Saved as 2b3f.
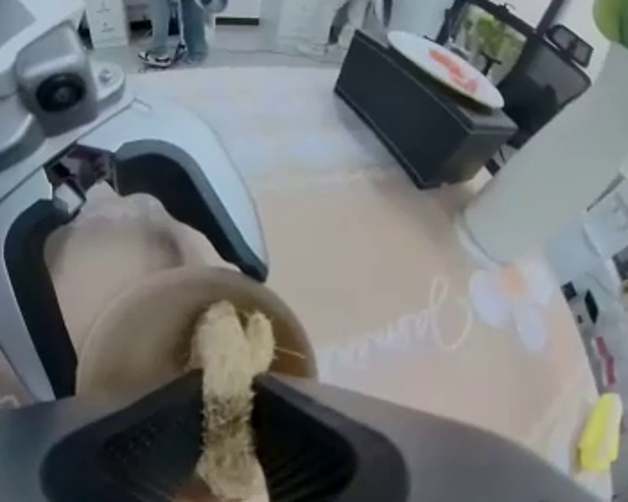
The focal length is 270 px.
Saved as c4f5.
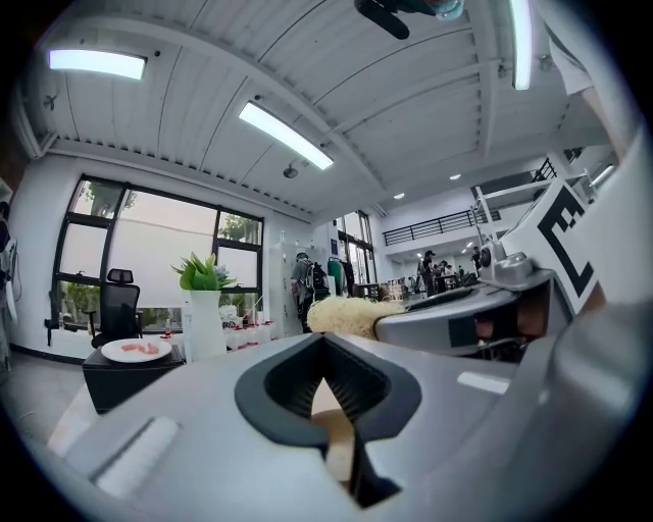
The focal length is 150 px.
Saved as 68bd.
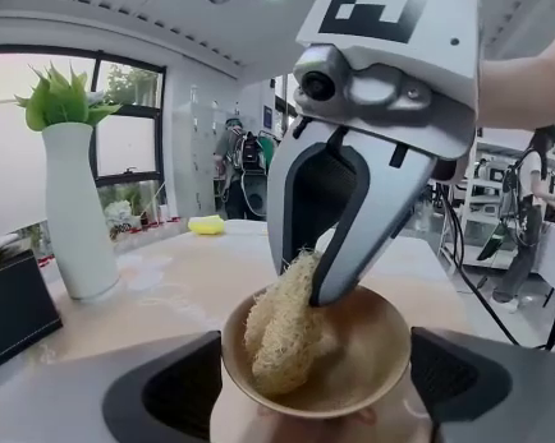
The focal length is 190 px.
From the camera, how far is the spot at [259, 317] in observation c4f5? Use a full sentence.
The spot at [259, 317] in observation c4f5 is at a depth of 2.492 meters.
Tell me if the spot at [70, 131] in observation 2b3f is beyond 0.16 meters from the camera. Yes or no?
no
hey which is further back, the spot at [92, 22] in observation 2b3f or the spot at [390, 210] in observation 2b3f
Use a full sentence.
For the spot at [92, 22] in observation 2b3f versus the spot at [390, 210] in observation 2b3f, the deeper object is the spot at [92, 22] in observation 2b3f.
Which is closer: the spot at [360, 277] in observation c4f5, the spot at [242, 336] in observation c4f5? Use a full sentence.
Between the spot at [360, 277] in observation c4f5 and the spot at [242, 336] in observation c4f5, the one more in the foreground is the spot at [242, 336] in observation c4f5.
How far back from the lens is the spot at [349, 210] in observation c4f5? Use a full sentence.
The image puts the spot at [349, 210] in observation c4f5 at a depth of 3.333 meters.
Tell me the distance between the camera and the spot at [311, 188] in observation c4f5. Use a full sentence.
The camera sees the spot at [311, 188] in observation c4f5 at a depth of 2.907 meters.
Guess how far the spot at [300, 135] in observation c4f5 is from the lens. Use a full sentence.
The distance from the camera to the spot at [300, 135] in observation c4f5 is 1.359 meters.
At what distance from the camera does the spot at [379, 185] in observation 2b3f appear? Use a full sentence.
The spot at [379, 185] in observation 2b3f lies at roughly 0.296 meters from the camera.
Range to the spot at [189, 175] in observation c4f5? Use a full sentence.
The spot at [189, 175] in observation c4f5 has a depth from the camera of 1.801 meters.
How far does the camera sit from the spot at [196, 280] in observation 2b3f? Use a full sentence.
The depth at the spot at [196, 280] in observation 2b3f is 0.130 meters.
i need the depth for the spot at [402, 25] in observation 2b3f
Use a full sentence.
The spot at [402, 25] in observation 2b3f lies at roughly 2.456 meters from the camera.
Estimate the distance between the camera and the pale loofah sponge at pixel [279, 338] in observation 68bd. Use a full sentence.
Measured from the camera, the pale loofah sponge at pixel [279, 338] in observation 68bd is 0.109 meters away.
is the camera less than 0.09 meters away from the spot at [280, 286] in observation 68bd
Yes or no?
no
